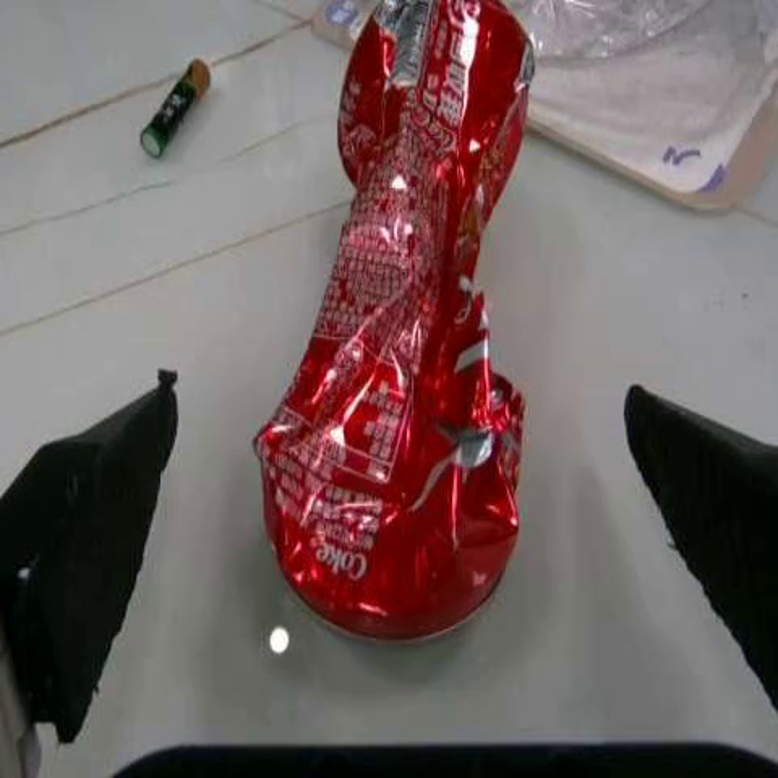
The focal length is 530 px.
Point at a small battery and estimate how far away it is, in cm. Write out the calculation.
Pixel: (175, 109)
Edge pixels: (146, 151), (206, 63)
Span in pixels = sqrt((206 - 146)**2 + (151 - 63)**2) = 107 px
Real span ~ 4.2 cm
Distance from the camera = focal length * real span / span in pixels = 530 * 4.2 / 107 = 20.8 cm
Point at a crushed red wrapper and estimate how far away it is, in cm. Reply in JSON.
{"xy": [415, 373], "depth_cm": 10.9}
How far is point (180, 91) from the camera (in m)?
0.215
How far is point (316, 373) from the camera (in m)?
0.112
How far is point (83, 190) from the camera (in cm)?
21.1
